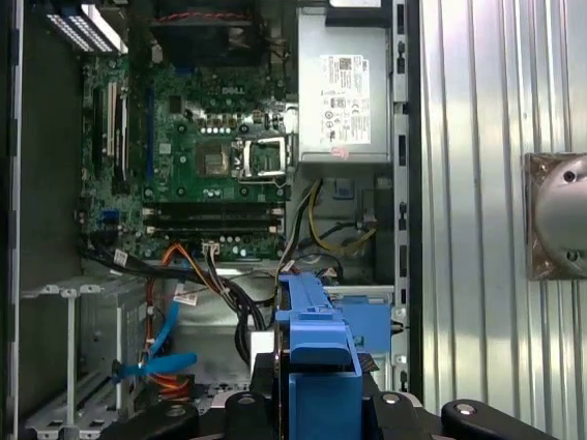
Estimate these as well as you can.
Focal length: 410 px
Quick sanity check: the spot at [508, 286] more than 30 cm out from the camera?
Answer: Yep
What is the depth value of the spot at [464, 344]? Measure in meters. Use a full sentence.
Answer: The distance between the lens and the spot at [464, 344] is 0.516 m.
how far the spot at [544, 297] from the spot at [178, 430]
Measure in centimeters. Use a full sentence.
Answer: A string stretched from the spot at [544, 297] to the spot at [178, 430] would measure 54.3 cm.
